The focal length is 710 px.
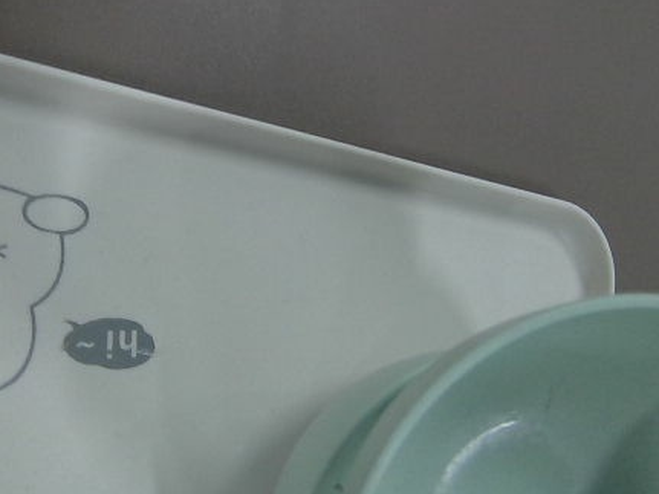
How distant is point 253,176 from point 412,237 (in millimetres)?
69

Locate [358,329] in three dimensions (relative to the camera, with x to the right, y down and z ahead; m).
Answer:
(0.011, 0.030, 0.265)

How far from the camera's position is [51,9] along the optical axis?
0.695ft

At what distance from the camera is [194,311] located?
235mm

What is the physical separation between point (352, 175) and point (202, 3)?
0.079 m

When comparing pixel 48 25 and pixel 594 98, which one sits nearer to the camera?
pixel 48 25

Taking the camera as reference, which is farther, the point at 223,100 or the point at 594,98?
the point at 594,98

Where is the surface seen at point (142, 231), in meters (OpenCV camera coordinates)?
(-0.060, -0.005, 0.226)

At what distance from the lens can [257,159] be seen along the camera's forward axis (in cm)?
24.4

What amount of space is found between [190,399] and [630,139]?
229mm

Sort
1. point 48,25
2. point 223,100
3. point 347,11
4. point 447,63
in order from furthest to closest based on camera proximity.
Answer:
point 447,63
point 347,11
point 223,100
point 48,25

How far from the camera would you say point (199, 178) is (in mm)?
234

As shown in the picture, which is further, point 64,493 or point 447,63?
point 447,63

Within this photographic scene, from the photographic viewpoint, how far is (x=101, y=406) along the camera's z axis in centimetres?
22.2

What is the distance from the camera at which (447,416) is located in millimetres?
200

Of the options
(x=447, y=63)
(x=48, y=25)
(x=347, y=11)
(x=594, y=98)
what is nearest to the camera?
(x=48, y=25)

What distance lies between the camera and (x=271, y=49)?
24.7cm

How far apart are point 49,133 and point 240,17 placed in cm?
7.7

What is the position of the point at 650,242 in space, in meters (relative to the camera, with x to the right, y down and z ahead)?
(0.148, -0.002, 0.340)

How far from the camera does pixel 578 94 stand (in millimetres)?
316

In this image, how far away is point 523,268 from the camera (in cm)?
30.1

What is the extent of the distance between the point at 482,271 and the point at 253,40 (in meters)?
0.129

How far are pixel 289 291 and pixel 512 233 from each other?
0.338 feet
